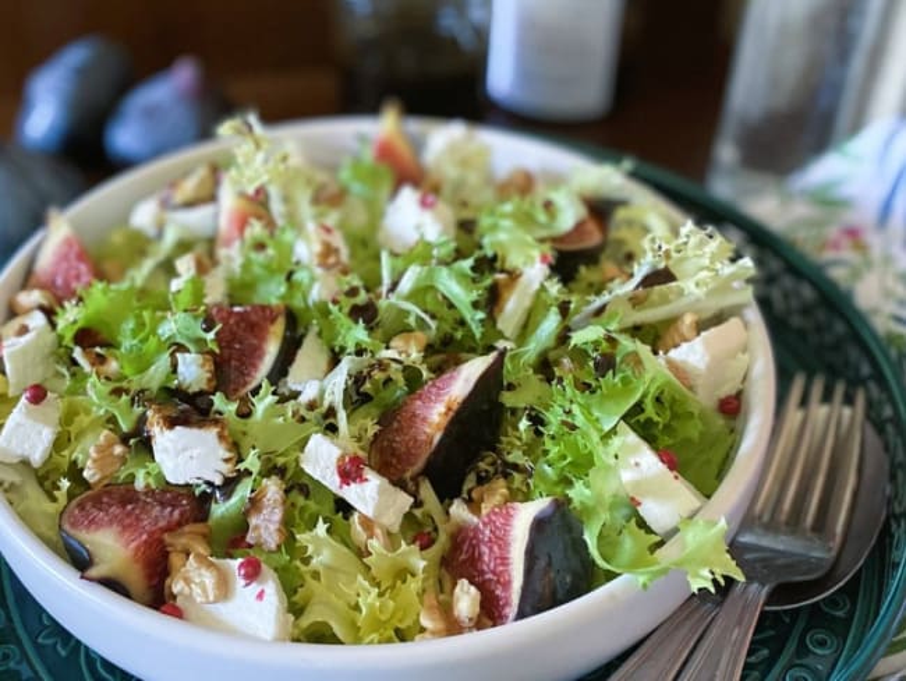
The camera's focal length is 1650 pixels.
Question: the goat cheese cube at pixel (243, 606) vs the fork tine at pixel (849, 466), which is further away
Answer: the fork tine

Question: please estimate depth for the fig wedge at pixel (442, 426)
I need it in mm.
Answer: 459 millimetres

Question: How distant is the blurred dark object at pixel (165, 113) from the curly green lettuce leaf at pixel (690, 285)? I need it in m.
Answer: 0.270 metres

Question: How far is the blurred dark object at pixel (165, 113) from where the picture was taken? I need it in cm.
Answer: 66.6 centimetres

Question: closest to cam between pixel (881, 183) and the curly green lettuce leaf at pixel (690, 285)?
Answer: the curly green lettuce leaf at pixel (690, 285)

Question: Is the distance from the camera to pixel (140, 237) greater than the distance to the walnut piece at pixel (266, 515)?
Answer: yes

